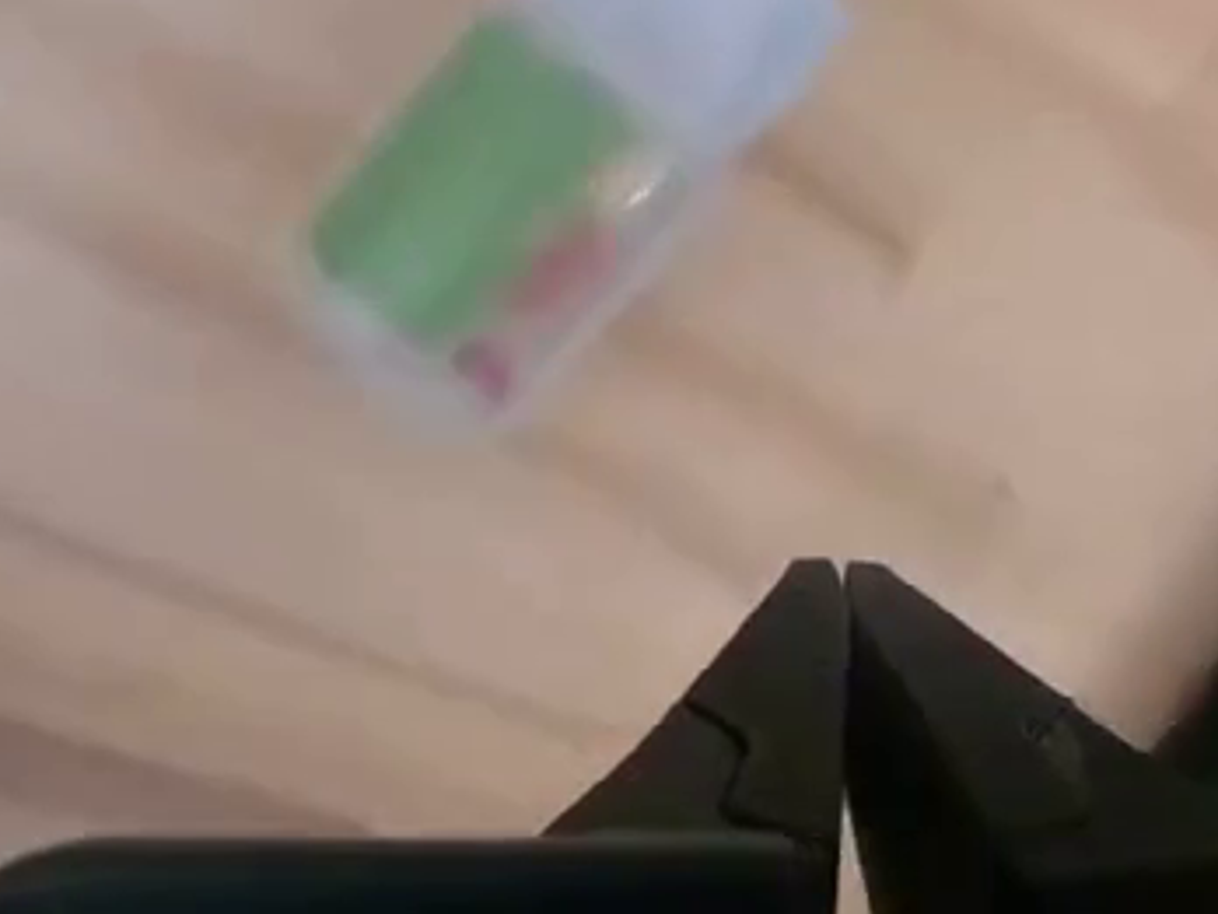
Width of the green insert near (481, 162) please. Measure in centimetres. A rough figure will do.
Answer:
2cm
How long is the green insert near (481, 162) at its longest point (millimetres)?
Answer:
39mm
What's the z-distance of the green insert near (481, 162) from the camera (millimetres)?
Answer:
141mm
